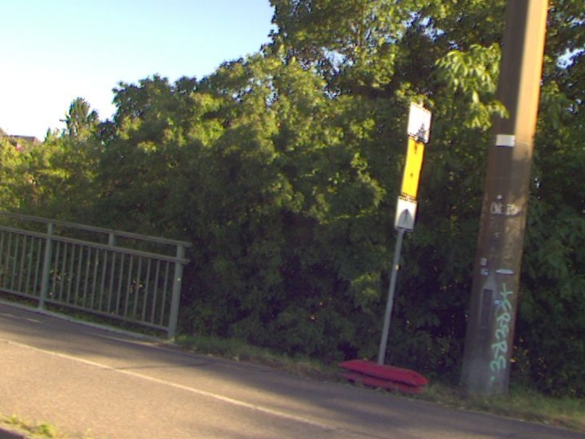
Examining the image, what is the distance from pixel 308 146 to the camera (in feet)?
31.9

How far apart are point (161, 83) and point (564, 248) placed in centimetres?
771

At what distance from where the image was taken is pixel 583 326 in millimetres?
9975

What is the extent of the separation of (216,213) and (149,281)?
1187 millimetres

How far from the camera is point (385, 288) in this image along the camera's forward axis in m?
10.7

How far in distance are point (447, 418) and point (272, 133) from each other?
3895 mm

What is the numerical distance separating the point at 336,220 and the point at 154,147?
2.97 metres

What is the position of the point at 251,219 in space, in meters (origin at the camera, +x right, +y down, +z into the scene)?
(-0.51, 0.00, 10.35)

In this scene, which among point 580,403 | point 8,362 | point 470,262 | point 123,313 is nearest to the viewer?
point 8,362

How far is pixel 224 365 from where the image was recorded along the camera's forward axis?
9.02m

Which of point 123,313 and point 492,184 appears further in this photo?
point 123,313

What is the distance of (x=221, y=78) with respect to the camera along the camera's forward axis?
1231 centimetres

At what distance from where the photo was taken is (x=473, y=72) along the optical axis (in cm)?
947

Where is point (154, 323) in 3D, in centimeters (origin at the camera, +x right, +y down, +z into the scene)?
(-174, 126, 1055)

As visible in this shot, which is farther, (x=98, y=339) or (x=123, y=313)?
(x=123, y=313)

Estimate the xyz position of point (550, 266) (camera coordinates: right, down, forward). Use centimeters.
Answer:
(279, 49, 929)

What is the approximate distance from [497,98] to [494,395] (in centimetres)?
333

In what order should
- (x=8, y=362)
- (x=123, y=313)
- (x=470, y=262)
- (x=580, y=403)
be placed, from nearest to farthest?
(x=8, y=362) < (x=580, y=403) < (x=470, y=262) < (x=123, y=313)

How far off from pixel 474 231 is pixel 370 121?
70.6 inches

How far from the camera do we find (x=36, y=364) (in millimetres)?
7671

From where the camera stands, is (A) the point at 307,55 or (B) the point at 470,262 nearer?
(B) the point at 470,262

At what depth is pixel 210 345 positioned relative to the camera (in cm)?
995

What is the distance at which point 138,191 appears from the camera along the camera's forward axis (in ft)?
40.8
